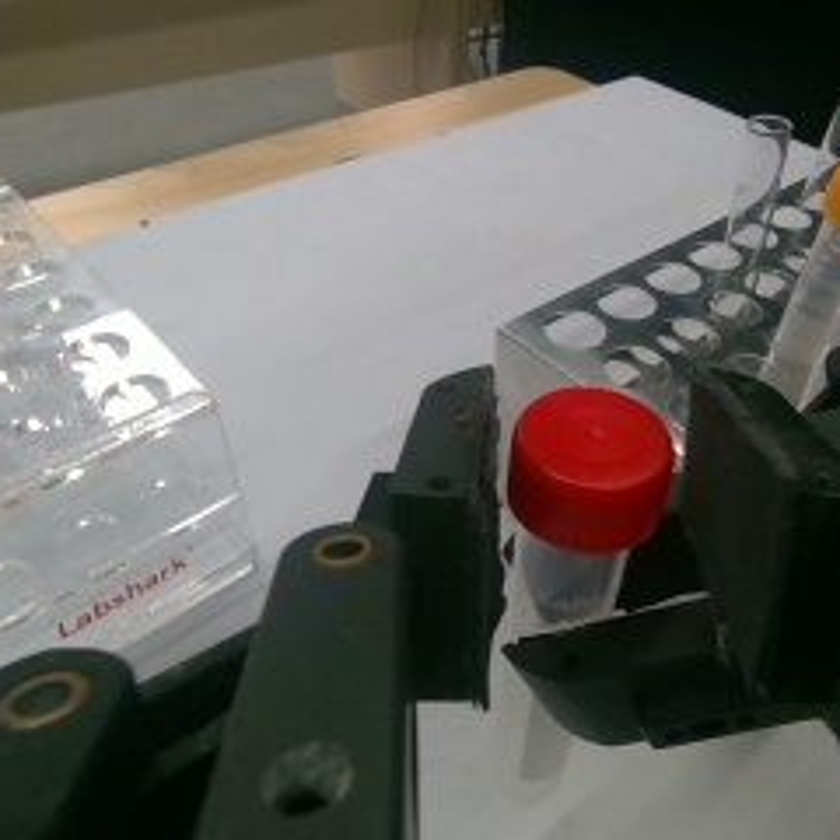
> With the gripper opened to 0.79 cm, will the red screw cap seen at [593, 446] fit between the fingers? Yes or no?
No
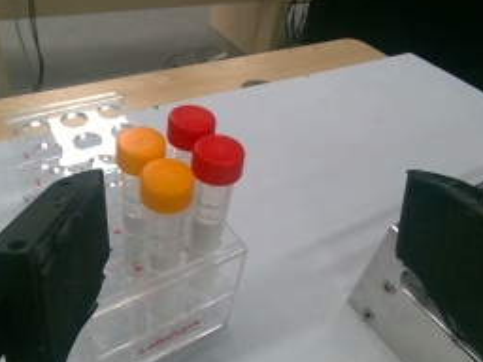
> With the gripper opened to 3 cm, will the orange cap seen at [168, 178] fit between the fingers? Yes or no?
Yes
